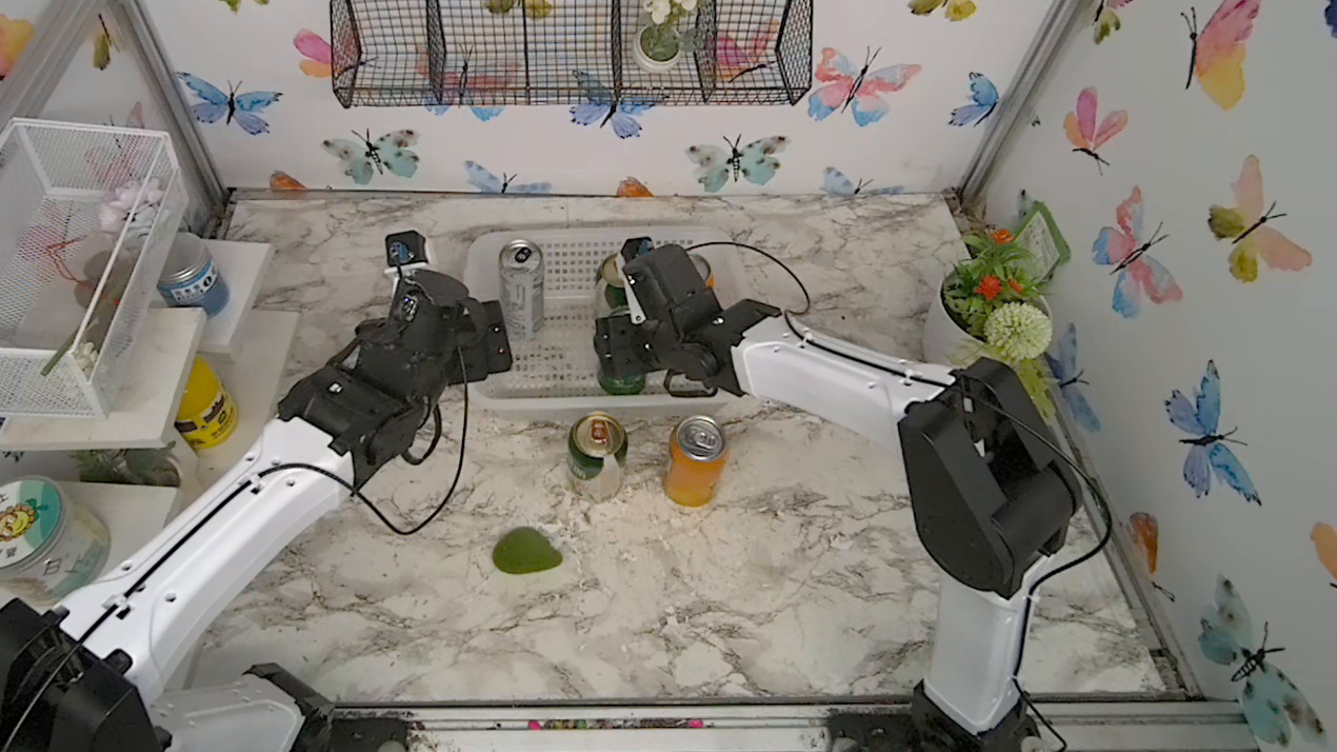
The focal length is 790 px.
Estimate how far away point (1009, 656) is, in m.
0.587
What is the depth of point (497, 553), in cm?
87.2
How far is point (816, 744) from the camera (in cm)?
76.5
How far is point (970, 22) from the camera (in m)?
1.048
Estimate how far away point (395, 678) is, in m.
0.808
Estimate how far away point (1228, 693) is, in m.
0.794
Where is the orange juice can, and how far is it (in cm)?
(696, 446), 84.5 cm
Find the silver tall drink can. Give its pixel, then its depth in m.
(521, 261), 0.959 m
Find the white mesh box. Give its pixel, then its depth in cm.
(67, 235), 92.6 cm
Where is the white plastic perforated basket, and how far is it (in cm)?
(554, 370), 102.9 cm
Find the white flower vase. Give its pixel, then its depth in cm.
(659, 40), 97.2 cm
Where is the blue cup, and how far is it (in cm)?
(190, 275), 83.5 cm
